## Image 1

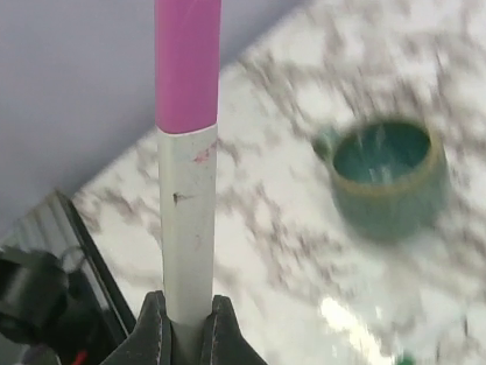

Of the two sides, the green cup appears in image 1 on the right.
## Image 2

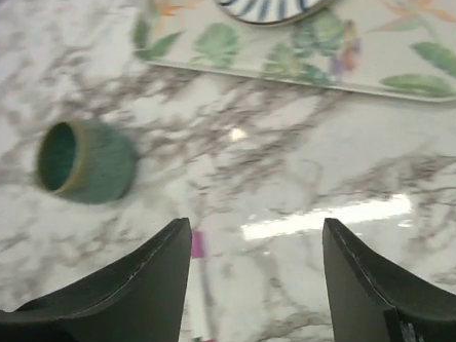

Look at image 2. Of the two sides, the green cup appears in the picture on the left.
